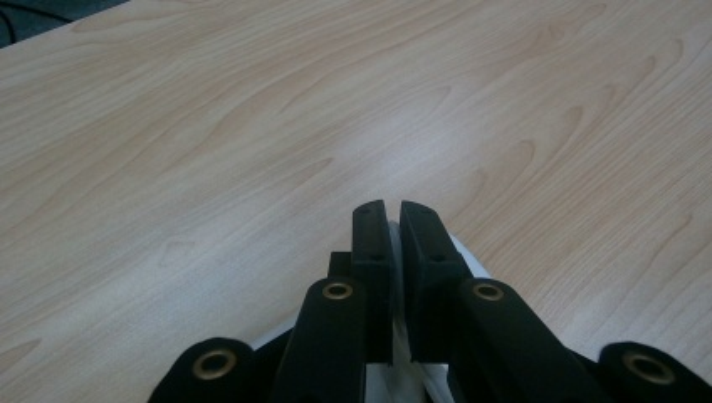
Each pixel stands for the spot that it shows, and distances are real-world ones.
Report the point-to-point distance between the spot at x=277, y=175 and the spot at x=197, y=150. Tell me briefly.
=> Estimated: 53 millimeters.
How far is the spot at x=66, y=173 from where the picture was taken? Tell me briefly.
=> Maybe 212 millimeters.
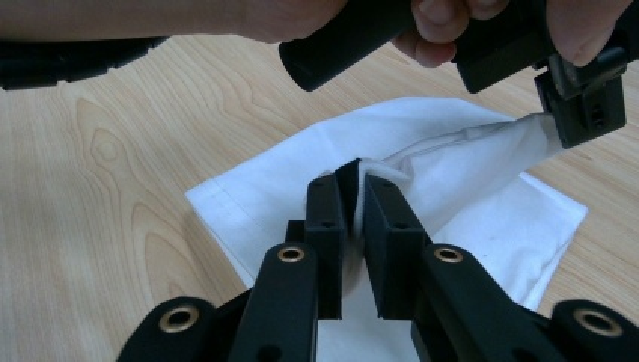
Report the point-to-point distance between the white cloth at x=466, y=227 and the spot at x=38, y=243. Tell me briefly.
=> Estimated: 255 millimeters.
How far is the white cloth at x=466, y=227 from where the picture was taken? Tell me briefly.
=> Maybe 192 millimeters.
